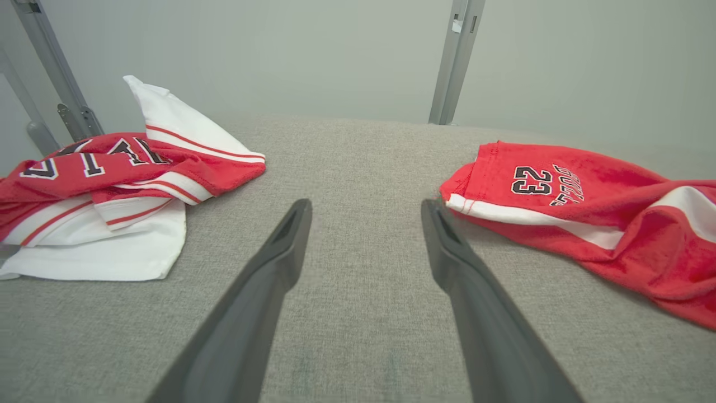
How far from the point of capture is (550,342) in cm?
16.9

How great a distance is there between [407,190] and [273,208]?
5.16 inches

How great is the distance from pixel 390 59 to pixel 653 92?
71.5 cm

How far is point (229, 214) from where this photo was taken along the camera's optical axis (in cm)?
23.8

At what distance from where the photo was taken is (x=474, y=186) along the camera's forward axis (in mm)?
257

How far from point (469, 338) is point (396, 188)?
0.697ft

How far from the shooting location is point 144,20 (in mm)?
610

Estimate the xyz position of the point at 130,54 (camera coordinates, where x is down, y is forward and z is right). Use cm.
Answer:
(-34.1, 65.5, -57.8)

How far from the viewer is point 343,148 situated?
1.113 feet

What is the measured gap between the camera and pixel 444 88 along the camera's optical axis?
704 millimetres

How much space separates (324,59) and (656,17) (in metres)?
0.787

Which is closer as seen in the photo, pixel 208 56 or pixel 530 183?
pixel 530 183

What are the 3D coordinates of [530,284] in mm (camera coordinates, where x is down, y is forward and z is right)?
(69, 198, 125)

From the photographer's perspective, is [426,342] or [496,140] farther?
[496,140]

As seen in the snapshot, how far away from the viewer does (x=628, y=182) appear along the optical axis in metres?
0.258

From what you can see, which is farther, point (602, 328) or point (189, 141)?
point (189, 141)

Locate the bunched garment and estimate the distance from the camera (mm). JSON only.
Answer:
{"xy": [106, 190], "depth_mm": 213}

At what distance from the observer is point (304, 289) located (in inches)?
7.40
